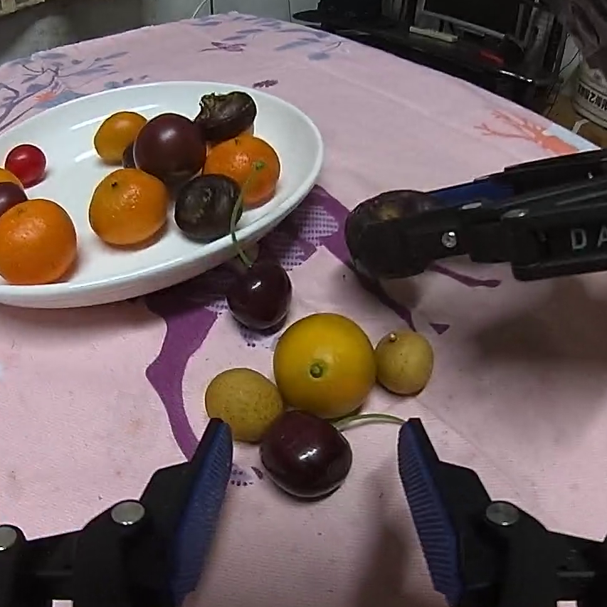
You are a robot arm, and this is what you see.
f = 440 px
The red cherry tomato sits 23.8 cm from the camera.
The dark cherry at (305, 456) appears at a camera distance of 12.7 cm.
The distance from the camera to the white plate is 16.0 cm.
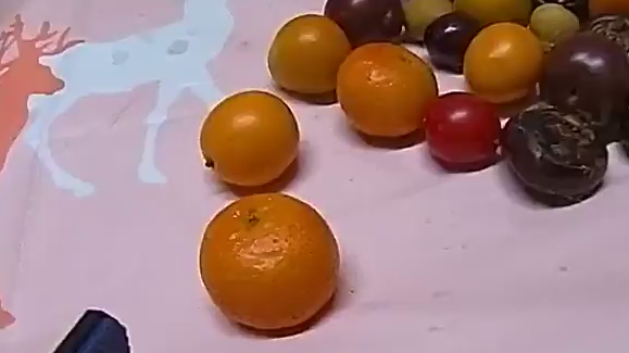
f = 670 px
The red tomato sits 25.9 cm from the camera.
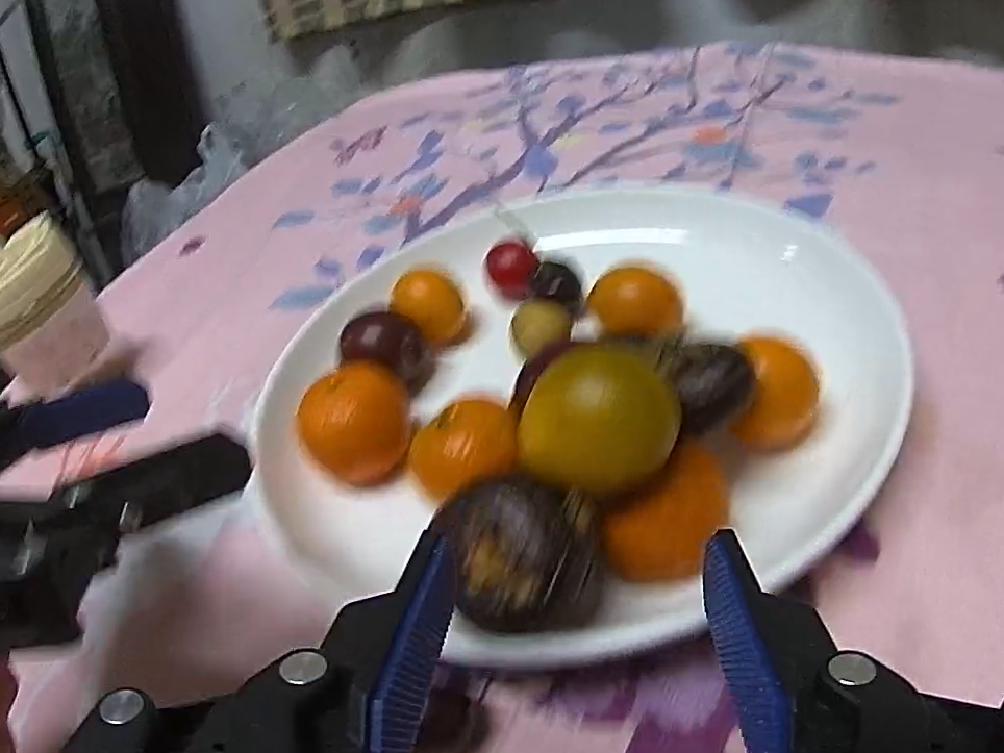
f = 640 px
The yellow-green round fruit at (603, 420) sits 15.2 cm from the camera.
